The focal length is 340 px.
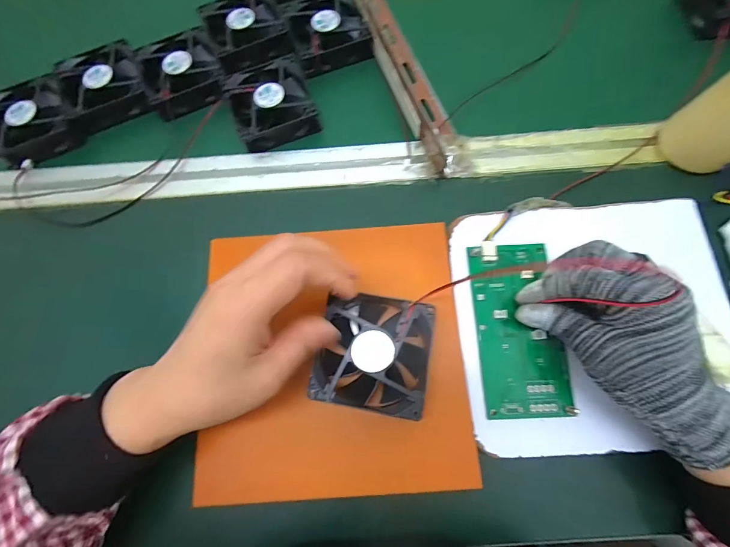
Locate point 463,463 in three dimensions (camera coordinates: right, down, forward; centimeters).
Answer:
(7.0, 13.5, 24.1)

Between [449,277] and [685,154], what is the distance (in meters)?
0.248

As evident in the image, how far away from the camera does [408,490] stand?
0.780 feet

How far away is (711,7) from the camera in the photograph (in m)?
0.363

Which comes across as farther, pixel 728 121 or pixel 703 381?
pixel 728 121

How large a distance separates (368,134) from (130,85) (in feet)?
0.818

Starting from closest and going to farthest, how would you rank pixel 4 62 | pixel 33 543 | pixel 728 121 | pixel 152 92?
pixel 33 543 → pixel 728 121 → pixel 152 92 → pixel 4 62

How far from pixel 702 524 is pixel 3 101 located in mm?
694

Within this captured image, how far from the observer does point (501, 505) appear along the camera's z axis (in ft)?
0.910

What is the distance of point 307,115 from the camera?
325 millimetres

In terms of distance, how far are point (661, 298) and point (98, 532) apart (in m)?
0.366

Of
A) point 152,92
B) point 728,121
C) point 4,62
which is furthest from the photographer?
point 4,62

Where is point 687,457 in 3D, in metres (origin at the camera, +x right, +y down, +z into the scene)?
(0.192, 0.110, 0.202)

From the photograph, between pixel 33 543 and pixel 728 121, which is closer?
pixel 33 543

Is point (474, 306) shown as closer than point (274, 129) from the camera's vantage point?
Yes

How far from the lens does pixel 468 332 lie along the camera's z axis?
10.61 inches

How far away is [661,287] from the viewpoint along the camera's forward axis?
19.6 cm

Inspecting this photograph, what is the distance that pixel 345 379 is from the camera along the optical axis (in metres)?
0.254

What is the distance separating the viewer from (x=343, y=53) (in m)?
0.361

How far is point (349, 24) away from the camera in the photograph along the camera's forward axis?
364 millimetres

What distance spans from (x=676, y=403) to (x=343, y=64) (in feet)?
1.316

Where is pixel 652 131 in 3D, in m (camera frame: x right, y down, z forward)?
(0.280, -0.138, 0.330)

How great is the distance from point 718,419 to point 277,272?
263mm
